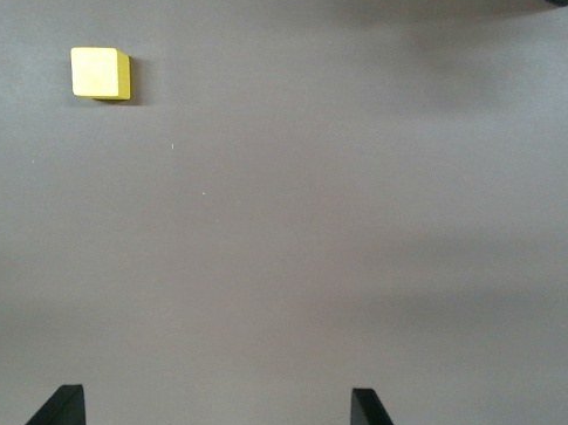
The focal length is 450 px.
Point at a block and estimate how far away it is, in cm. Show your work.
Location: (101, 73)
Opposite edges: (72, 73), (130, 73)
Size in the image = 130 - 72 = 58 px
Physical size ≈ 6.3 cm
Distance from the camera = focal length × physical size / size in the image = 450 × 6.3 / 58 = 48.9 cm
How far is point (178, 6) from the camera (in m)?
0.508
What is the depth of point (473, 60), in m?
0.514
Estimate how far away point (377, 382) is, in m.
0.606
